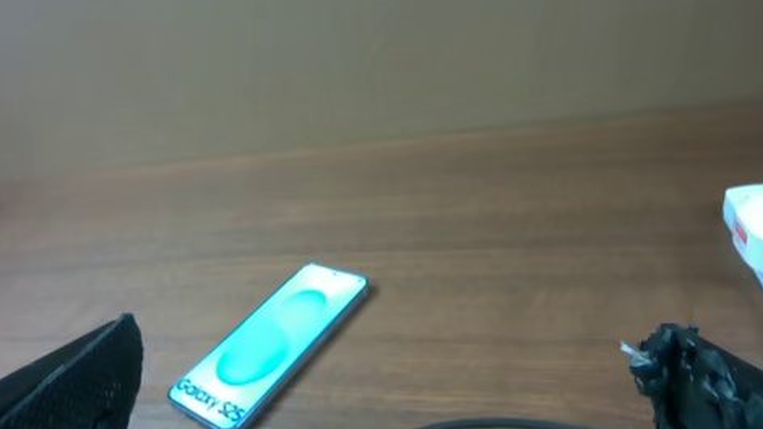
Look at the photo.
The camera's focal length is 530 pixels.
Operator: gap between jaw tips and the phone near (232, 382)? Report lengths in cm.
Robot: Measured from the fingertips, the phone near (232, 382) is 28.3 cm away.
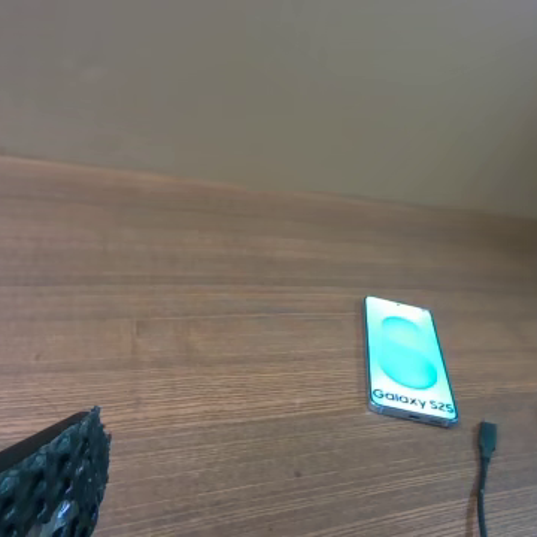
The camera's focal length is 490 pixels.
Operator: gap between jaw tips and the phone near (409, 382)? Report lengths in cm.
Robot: Measured from the fingertips, the phone near (409, 382) is 29.1 cm away.
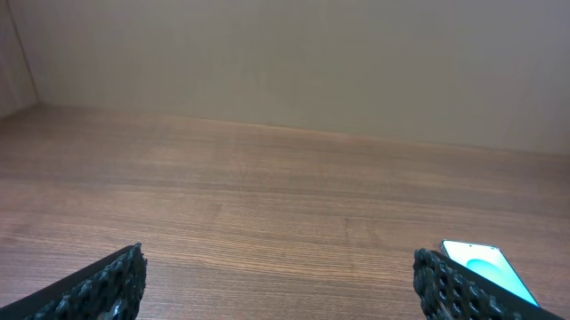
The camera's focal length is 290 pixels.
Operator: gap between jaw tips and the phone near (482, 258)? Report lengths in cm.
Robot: Measured from the fingertips, the phone near (482, 258) is 33.6 cm away.
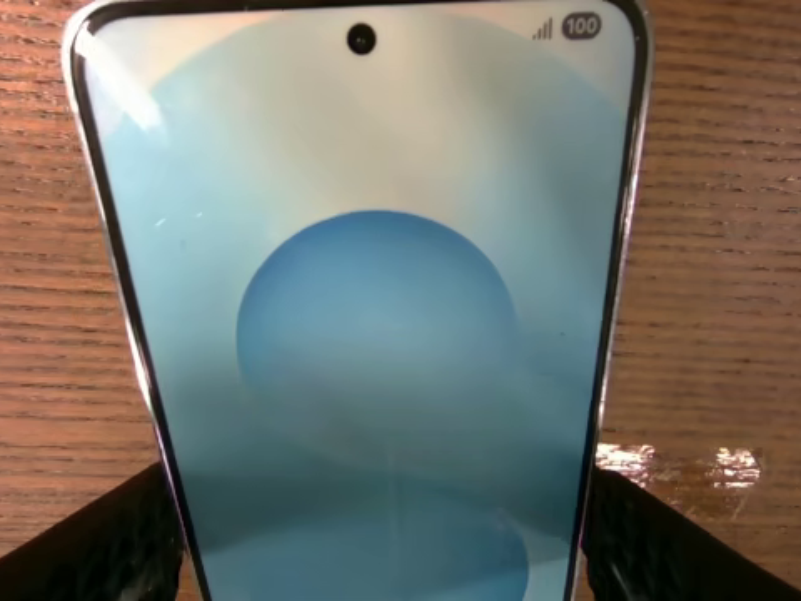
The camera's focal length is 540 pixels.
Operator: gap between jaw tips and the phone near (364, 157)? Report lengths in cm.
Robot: Measured from the fingertips, the phone near (364, 157) is 6.0 cm away.
